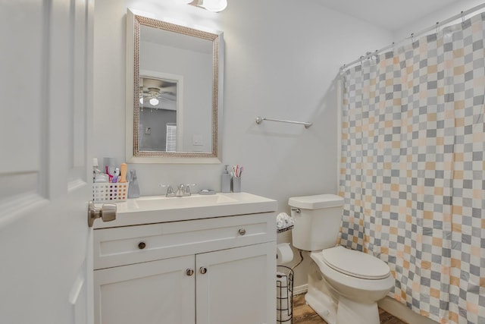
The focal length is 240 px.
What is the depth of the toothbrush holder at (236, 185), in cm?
172.1
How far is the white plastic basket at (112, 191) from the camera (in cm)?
129.4
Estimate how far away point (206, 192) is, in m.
1.638
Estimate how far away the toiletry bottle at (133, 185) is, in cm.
144.9
